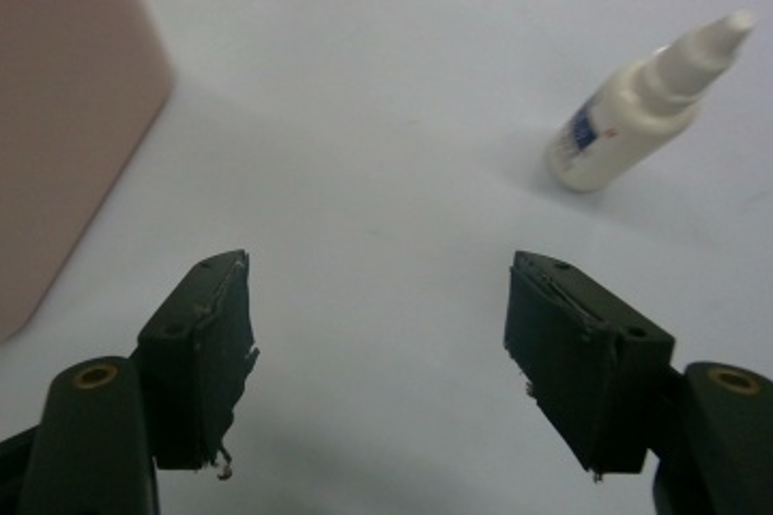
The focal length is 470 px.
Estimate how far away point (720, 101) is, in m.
0.215
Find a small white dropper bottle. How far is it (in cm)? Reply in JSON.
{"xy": [643, 104], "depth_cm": 15.2}
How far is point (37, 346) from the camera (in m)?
0.182
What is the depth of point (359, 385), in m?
0.181
